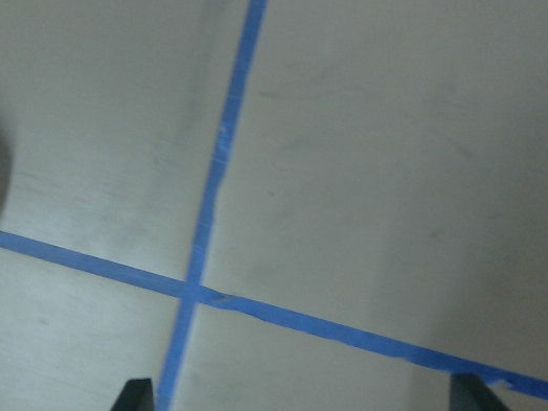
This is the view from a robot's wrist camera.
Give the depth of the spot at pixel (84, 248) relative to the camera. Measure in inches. approximately 11.1 inches
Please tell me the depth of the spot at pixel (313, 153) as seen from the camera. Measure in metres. approximately 0.271 metres
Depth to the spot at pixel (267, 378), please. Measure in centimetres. approximately 27.2 centimetres
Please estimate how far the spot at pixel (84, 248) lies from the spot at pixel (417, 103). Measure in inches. approximately 8.1 inches
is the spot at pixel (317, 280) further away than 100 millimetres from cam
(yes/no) yes
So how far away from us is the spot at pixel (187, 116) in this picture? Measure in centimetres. approximately 27.6 centimetres
